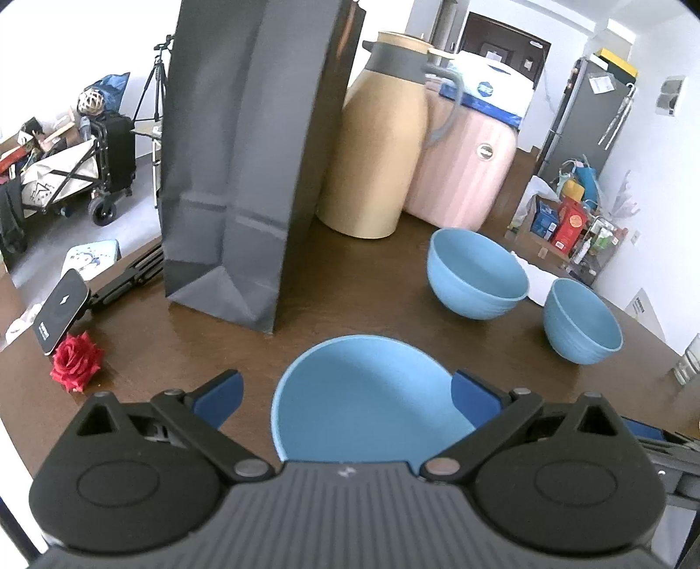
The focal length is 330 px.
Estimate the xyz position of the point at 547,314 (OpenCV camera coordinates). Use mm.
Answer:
(286, 32, 408)

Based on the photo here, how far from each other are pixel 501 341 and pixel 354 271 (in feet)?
0.742

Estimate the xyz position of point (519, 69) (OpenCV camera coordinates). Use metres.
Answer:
(2.365, -3.071, 3.277)

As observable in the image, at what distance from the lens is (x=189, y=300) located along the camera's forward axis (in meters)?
0.323

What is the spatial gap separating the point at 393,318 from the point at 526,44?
193.78 inches

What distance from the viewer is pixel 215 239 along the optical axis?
0.918 ft

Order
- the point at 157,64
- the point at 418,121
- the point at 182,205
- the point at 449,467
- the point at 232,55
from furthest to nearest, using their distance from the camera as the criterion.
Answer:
the point at 157,64, the point at 418,121, the point at 182,205, the point at 232,55, the point at 449,467

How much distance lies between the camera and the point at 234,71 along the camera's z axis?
0.187 m

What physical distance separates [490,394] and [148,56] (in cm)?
261.0

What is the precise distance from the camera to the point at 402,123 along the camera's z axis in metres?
0.398

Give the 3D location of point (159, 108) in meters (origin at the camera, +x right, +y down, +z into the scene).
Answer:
(-1.360, -1.322, 1.788)

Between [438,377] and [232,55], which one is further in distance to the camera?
[438,377]

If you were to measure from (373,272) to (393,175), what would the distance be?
14.4cm

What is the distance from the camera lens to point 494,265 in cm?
46.0

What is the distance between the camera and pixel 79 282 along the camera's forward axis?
254 mm

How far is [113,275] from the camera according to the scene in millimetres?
336

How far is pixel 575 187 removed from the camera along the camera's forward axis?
2105 millimetres

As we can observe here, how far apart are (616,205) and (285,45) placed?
8.467ft

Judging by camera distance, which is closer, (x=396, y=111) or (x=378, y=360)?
(x=378, y=360)

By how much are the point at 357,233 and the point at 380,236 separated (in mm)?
40

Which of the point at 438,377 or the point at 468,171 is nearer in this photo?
the point at 438,377

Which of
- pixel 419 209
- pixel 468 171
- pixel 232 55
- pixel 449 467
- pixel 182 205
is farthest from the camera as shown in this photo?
pixel 419 209

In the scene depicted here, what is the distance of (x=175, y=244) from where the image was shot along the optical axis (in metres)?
0.275
